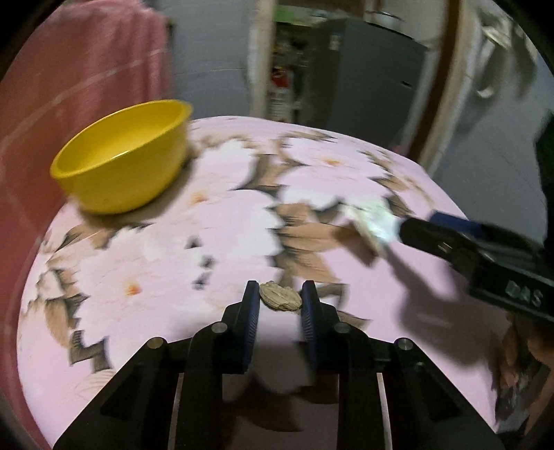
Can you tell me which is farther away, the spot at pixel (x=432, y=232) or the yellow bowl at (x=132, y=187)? the yellow bowl at (x=132, y=187)
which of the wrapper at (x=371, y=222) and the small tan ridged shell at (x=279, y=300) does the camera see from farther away the wrapper
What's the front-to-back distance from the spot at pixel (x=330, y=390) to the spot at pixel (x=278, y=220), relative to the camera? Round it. approx. 7 cm
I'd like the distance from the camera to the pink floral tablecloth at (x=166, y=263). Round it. approx. 13 cm
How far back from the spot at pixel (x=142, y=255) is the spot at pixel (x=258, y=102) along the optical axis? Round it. approx. 38 cm
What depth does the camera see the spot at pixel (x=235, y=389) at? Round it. approx. 8 cm
